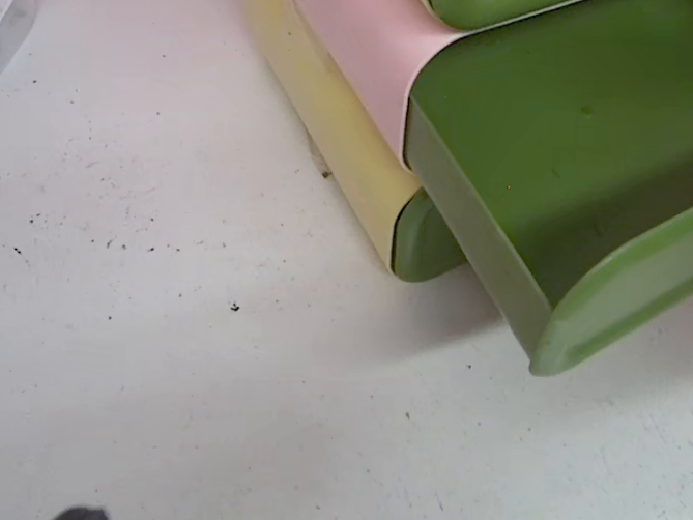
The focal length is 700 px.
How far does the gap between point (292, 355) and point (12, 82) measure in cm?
23.3

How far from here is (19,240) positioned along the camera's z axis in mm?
371

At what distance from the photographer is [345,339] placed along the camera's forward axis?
1.114 feet

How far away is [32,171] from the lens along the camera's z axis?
0.394 metres

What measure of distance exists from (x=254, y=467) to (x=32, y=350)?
111mm

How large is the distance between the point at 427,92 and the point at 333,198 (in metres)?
0.147

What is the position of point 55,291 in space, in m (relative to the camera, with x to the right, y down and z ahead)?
(-0.128, 0.010, 0.356)

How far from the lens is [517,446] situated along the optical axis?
0.310 meters

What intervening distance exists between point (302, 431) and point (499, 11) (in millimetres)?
186

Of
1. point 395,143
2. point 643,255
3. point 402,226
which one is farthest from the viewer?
point 402,226

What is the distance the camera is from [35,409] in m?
0.327

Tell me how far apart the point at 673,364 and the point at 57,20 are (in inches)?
16.04

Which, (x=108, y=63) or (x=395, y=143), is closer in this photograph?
(x=395, y=143)

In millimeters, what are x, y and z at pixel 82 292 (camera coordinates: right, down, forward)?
(-117, 11, 356)

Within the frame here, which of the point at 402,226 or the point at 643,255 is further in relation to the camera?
the point at 402,226

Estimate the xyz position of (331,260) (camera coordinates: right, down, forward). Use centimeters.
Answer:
(-0.4, -0.1, 36.3)

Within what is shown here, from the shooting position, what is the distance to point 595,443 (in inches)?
12.18

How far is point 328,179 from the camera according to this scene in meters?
0.391

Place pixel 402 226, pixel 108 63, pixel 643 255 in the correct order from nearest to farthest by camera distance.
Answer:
1. pixel 643 255
2. pixel 402 226
3. pixel 108 63

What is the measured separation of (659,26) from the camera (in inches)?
12.91

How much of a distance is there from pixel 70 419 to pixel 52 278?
6.9 centimetres

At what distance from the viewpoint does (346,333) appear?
0.341 metres

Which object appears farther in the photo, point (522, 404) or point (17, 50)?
point (17, 50)
